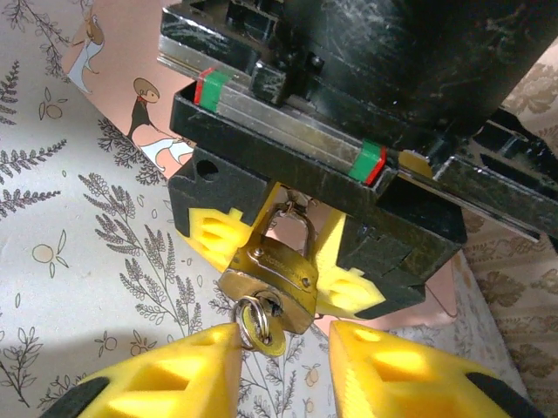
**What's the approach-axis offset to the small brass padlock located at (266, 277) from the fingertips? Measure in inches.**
0.4 inches.

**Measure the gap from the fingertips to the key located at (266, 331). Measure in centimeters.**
0.6 centimeters.

